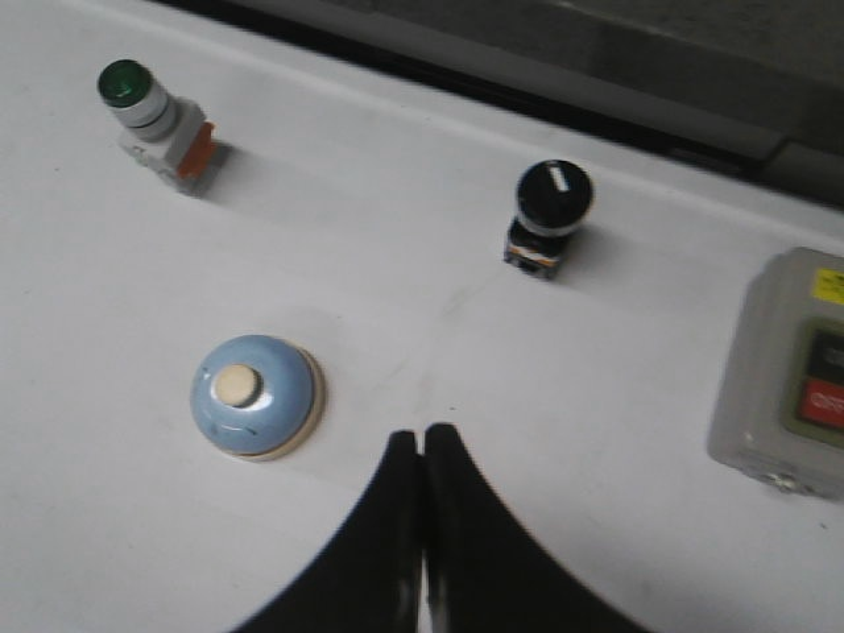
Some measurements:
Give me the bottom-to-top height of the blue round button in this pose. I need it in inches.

1.6

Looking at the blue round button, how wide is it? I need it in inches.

2.4

